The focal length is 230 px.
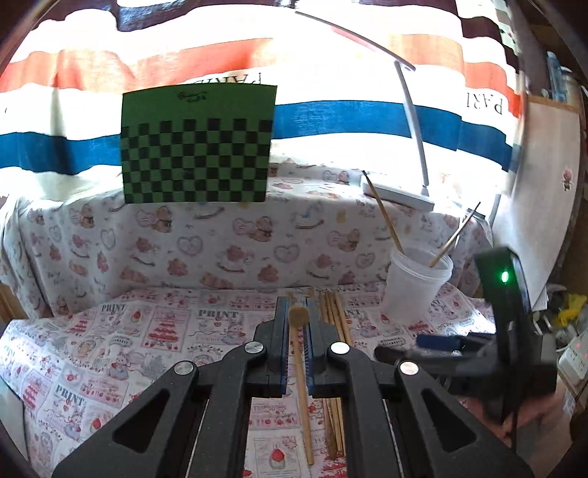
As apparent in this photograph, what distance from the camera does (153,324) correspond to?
236 millimetres

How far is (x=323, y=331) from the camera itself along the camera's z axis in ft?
0.298

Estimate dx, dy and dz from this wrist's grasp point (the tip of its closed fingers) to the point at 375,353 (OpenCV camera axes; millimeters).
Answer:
(83, 73, 67)

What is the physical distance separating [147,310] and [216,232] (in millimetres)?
148

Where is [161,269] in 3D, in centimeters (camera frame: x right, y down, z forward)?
(-18.7, 3.4, 28.3)

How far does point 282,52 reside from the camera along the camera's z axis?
0.930 feet

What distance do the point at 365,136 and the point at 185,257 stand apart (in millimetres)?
362

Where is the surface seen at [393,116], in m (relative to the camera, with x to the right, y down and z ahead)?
(0.181, -0.234, 0.329)

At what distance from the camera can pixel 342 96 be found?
320 millimetres

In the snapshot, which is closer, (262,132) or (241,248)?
(262,132)

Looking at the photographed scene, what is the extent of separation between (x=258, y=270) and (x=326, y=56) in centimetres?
37.6

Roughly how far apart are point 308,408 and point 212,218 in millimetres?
238

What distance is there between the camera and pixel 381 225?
1.074 ft

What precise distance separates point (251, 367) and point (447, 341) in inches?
9.01

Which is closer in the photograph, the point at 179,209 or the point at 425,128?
the point at 179,209

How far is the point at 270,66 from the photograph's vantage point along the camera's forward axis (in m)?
0.296

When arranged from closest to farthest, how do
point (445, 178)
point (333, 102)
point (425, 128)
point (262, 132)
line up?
point (262, 132) < point (425, 128) < point (333, 102) < point (445, 178)

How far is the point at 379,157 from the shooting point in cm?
38.9

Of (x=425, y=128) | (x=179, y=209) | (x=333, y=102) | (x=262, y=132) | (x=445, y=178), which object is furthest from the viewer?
(x=445, y=178)

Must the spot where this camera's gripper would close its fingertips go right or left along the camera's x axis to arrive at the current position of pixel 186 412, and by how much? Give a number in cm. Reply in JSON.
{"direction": "left", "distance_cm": 3.1}

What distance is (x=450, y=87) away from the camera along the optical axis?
22.3 centimetres

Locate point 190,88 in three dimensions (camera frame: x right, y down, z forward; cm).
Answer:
(-10.2, -15.6, 16.7)

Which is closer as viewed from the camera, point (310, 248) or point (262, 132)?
point (262, 132)

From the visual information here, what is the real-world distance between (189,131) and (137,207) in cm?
12.1

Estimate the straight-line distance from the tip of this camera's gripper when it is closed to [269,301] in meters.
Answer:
0.193

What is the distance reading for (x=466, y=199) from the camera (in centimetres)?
45.9

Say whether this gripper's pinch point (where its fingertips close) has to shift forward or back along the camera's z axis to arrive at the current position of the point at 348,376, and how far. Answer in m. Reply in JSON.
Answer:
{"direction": "back", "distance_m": 0.067}
